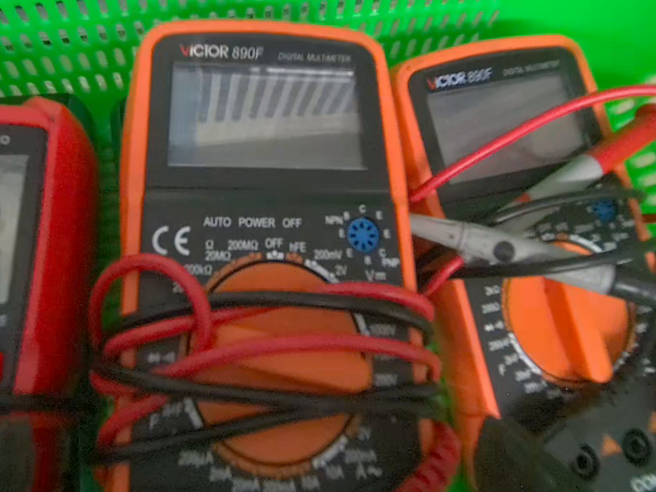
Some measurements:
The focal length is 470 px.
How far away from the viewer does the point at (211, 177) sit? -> Approx. 0.115 meters.
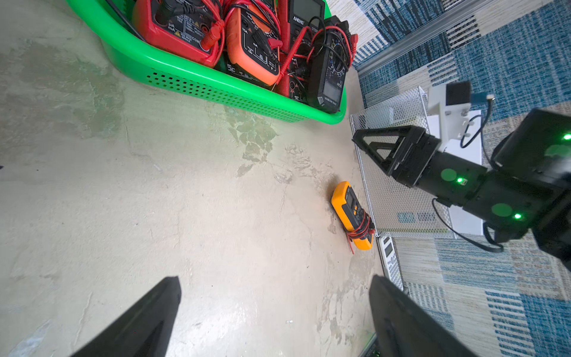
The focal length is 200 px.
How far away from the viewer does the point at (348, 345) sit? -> Approx. 0.392 meters.
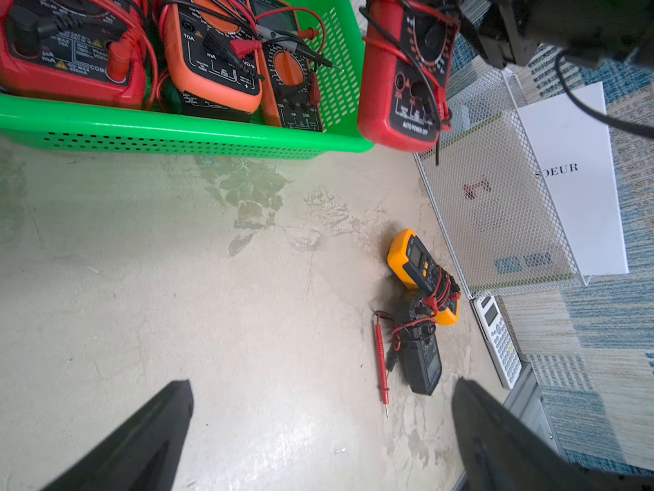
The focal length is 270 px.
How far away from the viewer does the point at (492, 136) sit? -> Approx. 0.446 meters.
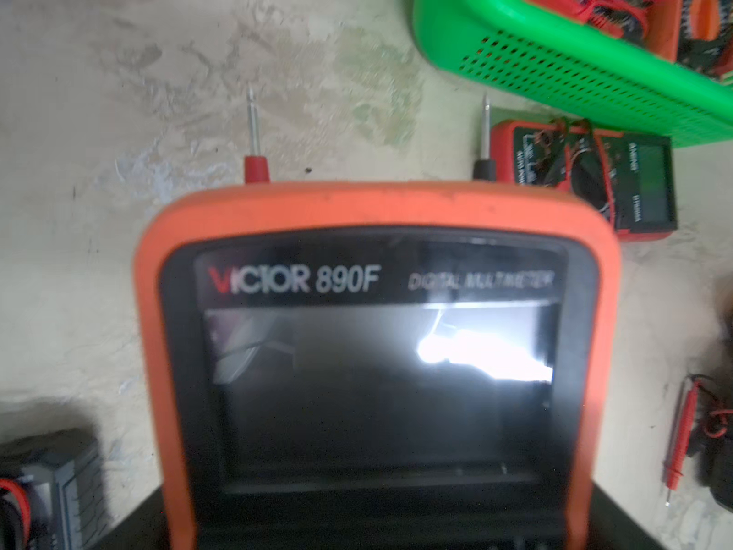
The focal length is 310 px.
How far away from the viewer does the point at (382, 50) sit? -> Approx. 0.230 meters.
